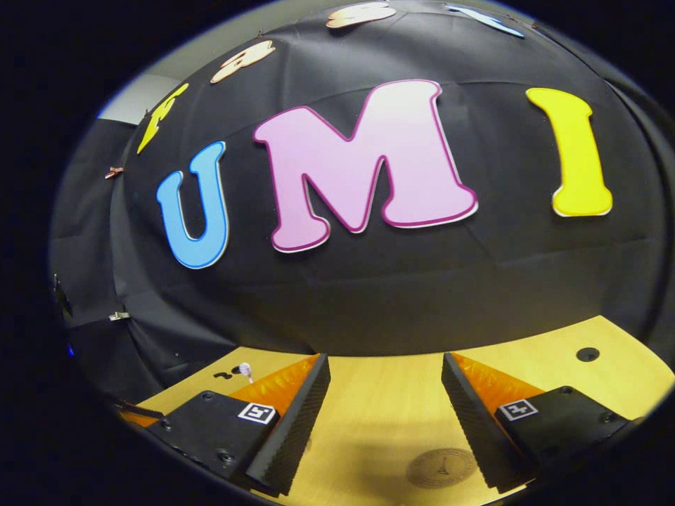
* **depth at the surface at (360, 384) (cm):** 38.6
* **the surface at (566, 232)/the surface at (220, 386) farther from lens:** surface at (220, 386)
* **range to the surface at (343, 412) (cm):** 30.7
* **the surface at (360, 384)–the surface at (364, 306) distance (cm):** 19.1
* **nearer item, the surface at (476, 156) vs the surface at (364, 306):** surface at (476, 156)
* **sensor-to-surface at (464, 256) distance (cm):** 33.1
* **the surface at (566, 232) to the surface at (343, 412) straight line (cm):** 54.9
